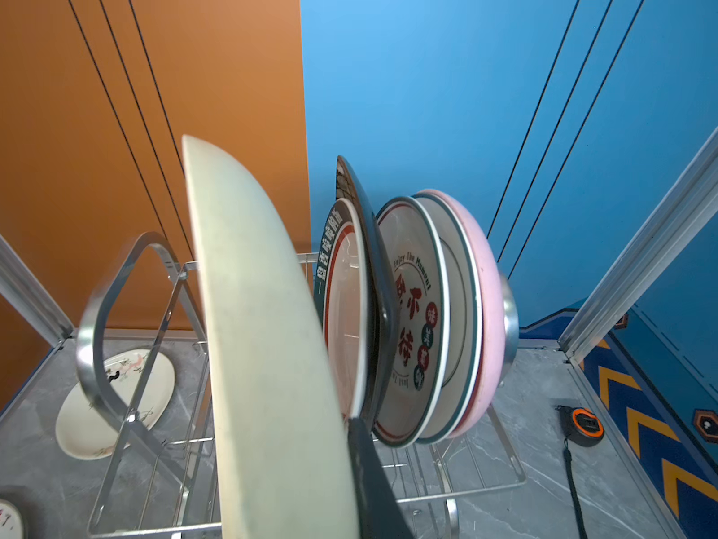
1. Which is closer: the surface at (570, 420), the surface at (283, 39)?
surface at (283, 39)
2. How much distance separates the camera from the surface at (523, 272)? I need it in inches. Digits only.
25.1
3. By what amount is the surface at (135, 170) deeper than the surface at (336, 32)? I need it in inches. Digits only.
3.4
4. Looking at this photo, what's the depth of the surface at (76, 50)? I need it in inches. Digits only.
13.6
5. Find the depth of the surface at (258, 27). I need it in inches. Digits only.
13.8
